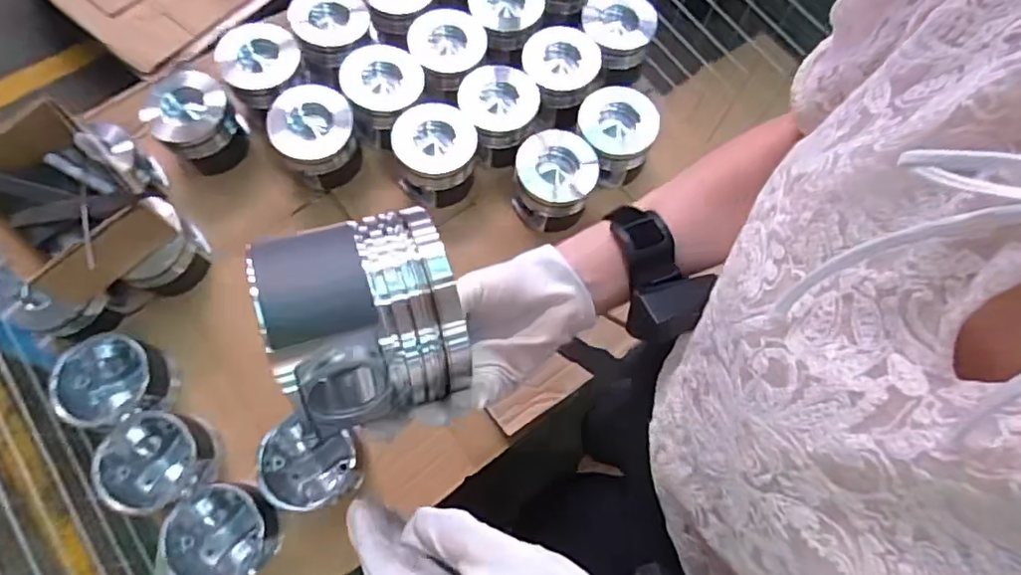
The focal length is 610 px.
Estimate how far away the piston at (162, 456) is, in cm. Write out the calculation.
Edge pixels: (91, 465), (218, 464)
Physical span: about 15.1 cm
Apparent span = sqrt((218 - 91)^2 + (465 - 464)^2) = 127 px
Distance = focal length * physical span / apparent span = 610 * 15.1 / 127 = 72.5 cm
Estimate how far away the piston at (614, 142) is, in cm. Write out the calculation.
Edge pixels: (618, 85), (618, 187)
Physical span: about 15.0 cm
Apparent span = 187 - 85 = 102 px
Distance = focal length * physical span / apparent span = 610 * 15.0 / 102 = 89.7 cm
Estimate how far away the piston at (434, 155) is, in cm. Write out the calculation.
Edge pixels: (434, 102), (434, 207)
Physical span: about 15.3 cm
Apparent span = 207 - 102 = 105 px
Distance = focal length * physical span / apparent span = 610 * 15.3 / 105 = 88.9 cm
